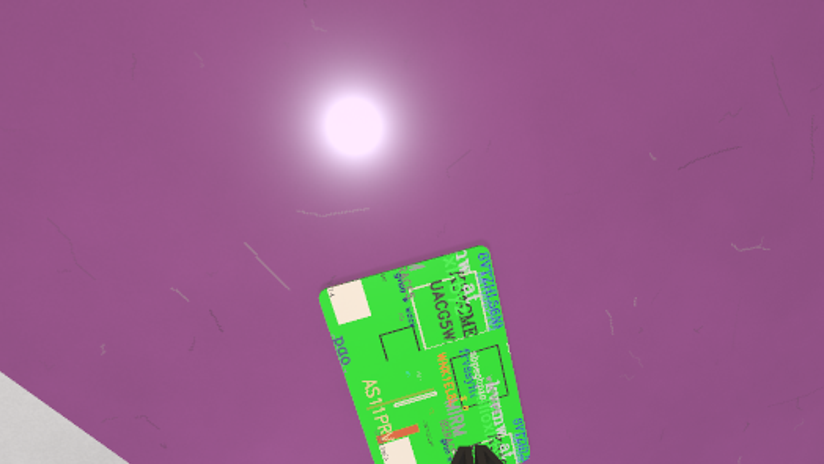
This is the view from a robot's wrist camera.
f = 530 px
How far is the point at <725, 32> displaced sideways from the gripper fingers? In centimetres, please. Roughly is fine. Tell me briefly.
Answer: Taken left-right from the claw, the point at <725, 32> is located 8 cm right.
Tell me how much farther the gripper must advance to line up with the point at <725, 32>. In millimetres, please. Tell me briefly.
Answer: The gripper's remaining advance to be level with the point at <725, 32> is 60 mm.
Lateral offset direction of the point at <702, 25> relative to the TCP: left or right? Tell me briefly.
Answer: Measured against the claw, the point at <702, 25> lies right.
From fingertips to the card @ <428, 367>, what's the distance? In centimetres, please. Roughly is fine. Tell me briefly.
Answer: The distance from the fingertips to the card @ <428, 367> is 6 cm.
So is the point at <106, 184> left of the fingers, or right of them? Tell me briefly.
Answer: The lateral correction needed for the point at <106, 184> is to the left.
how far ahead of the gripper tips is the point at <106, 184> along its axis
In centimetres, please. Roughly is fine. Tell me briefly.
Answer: The axial distance from the jaws to the point at <106, 184> is 4 cm.
